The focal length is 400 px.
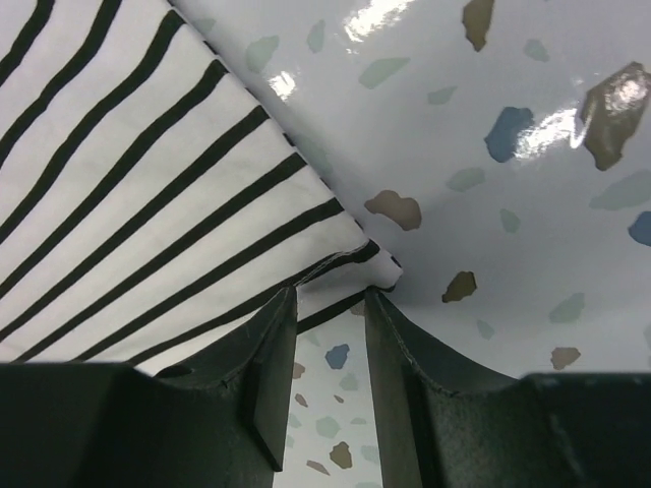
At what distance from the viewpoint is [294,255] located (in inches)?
6.02

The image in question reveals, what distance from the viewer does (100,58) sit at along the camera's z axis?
0.463 feet

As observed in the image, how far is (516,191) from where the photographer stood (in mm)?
120

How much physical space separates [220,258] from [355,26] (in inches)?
3.96

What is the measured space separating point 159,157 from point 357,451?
162 mm

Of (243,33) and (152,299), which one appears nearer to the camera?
(243,33)

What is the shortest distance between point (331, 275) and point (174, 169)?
2.85 inches

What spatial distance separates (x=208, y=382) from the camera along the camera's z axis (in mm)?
61

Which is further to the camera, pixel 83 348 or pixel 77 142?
pixel 83 348

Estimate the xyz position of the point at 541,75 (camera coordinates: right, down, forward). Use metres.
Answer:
(0.055, -0.046, 0.105)

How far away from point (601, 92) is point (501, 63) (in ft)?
0.087

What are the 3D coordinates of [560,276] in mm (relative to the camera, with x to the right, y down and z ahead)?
(73, 8, 128)

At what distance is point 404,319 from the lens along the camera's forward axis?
0.110m

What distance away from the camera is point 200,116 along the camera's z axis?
14.0 cm

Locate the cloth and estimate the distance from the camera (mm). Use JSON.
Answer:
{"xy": [152, 203], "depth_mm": 164}

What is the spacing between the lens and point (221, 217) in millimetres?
156

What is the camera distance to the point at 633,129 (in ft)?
0.343

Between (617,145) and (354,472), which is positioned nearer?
(617,145)
